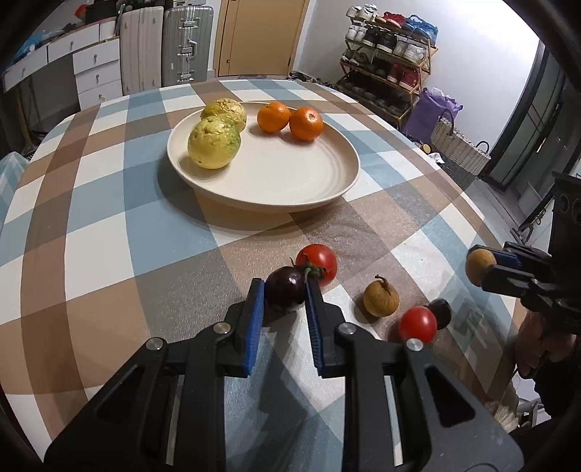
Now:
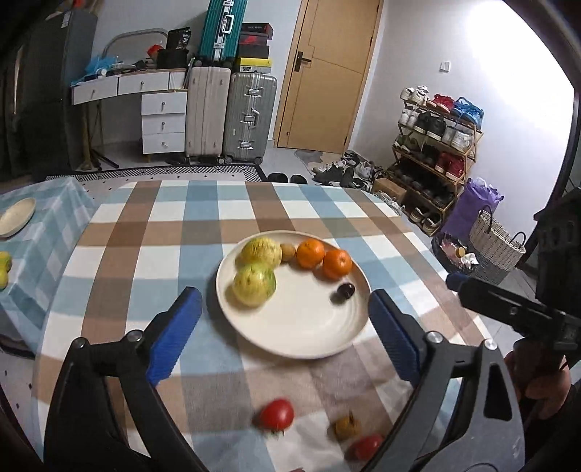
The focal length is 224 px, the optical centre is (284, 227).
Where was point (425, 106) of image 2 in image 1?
[374, 22]
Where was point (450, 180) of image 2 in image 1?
[404, 89]
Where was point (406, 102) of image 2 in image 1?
[353, 19]
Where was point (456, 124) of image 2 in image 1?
[408, 39]
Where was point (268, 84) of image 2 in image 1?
[204, 14]
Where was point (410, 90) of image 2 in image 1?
[357, 8]
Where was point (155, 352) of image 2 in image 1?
on the gripper
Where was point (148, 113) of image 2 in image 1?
[81, 70]
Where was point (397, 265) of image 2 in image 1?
[369, 137]
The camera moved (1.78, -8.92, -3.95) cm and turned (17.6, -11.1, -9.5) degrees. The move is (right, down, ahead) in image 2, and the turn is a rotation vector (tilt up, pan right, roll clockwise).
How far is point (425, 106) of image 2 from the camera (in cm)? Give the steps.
Same point in image 1: (374, 22)
Lens distortion: too large to triangulate
Depth by eye: about 126.0 cm
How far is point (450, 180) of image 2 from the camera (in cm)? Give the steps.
Same point in image 1: (404, 89)
Lens distortion: too large to triangulate
Depth by eye: about 120.5 cm
